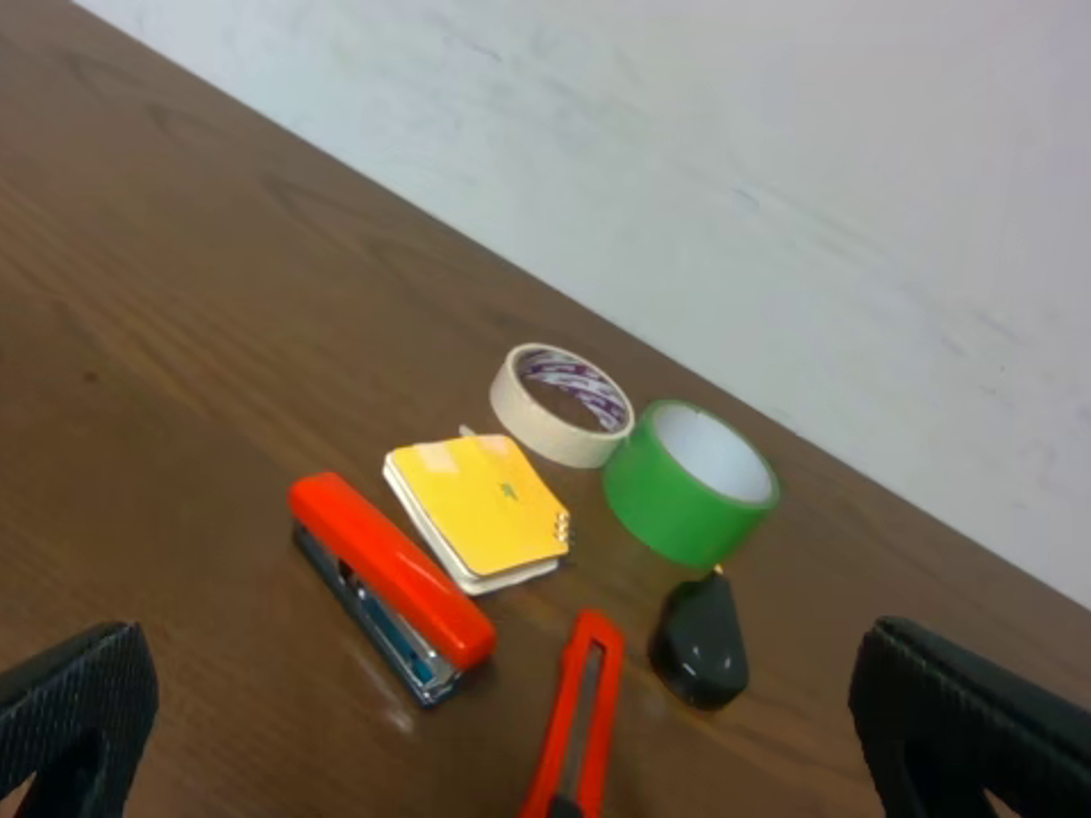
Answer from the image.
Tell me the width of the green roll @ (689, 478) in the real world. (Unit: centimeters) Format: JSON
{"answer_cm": 8.1}
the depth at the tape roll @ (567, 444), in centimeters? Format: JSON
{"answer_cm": 42.7}
